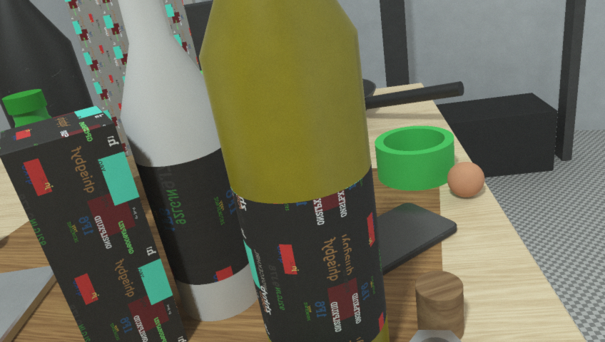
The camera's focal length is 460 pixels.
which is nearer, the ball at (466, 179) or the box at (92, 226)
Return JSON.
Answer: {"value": "box"}
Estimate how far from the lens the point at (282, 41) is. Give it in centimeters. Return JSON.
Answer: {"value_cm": 21.4}
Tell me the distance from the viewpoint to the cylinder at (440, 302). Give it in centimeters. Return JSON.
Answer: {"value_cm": 32.2}
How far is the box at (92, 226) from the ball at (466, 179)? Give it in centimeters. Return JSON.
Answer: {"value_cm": 37.6}
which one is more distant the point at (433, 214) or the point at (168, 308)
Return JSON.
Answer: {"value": "point at (433, 214)"}
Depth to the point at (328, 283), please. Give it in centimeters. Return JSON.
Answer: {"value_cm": 26.8}
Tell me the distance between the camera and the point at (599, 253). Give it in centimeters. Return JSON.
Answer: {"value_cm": 181.8}
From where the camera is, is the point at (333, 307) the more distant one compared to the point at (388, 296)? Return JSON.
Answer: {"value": false}
